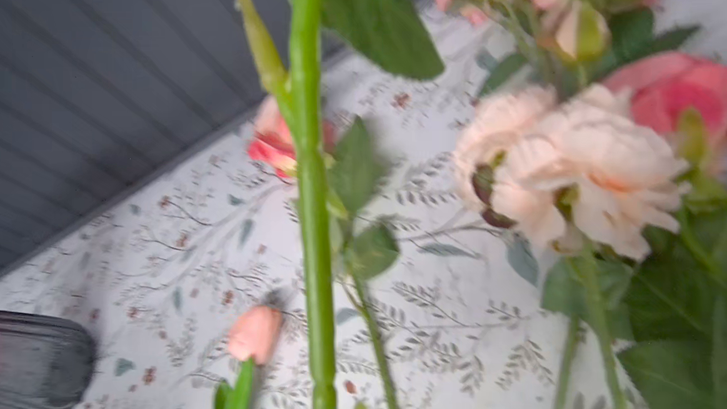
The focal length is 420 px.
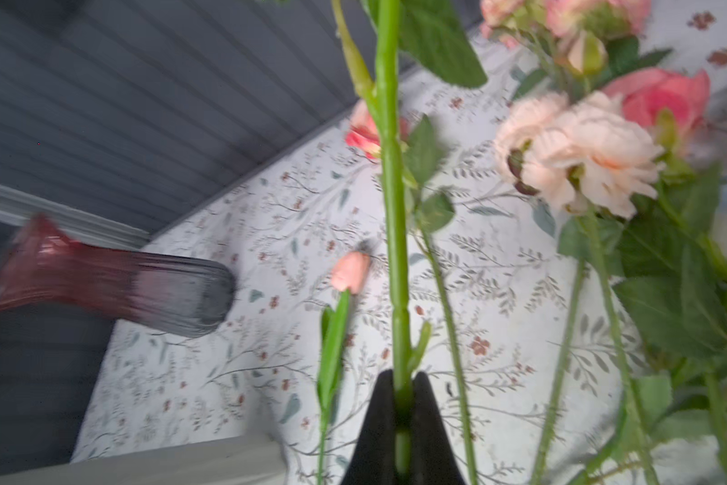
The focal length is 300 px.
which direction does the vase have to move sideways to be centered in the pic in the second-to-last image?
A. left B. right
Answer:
B
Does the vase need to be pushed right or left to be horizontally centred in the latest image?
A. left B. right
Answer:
B
